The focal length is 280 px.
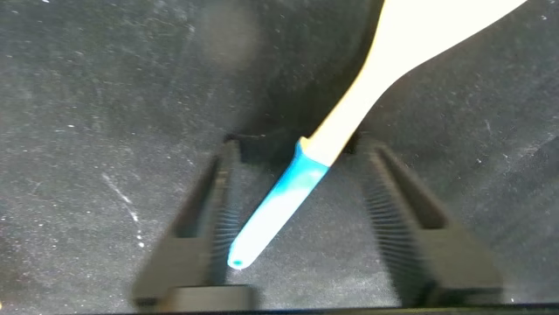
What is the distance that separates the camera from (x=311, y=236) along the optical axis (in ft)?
0.517

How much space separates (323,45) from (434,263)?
0.073 m

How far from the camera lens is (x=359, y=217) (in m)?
0.148

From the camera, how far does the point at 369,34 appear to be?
0.311ft

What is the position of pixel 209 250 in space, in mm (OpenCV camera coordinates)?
(-16, 23, 70)

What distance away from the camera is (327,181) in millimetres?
133

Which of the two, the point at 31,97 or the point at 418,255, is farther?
the point at 31,97

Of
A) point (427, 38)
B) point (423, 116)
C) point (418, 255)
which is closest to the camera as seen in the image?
point (418, 255)

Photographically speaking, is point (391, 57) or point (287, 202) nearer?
point (391, 57)

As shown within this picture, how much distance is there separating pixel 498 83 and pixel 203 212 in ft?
0.382

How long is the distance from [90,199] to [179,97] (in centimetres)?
7.6

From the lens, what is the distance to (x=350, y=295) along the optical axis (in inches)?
7.73

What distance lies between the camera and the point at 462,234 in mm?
71

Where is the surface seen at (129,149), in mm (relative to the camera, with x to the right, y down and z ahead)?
(-62, -3, 121)

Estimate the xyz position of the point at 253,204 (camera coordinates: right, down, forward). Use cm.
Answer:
(-1.0, 2.4, 14.2)

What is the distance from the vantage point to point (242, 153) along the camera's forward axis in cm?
12.3

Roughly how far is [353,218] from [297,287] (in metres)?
0.073

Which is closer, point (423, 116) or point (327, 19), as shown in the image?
point (327, 19)

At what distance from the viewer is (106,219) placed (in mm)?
147

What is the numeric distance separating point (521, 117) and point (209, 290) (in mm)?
135

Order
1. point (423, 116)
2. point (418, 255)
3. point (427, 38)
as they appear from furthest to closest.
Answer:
point (423, 116) > point (427, 38) > point (418, 255)

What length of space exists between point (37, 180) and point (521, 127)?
0.217 meters

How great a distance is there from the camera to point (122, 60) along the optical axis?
0.099m
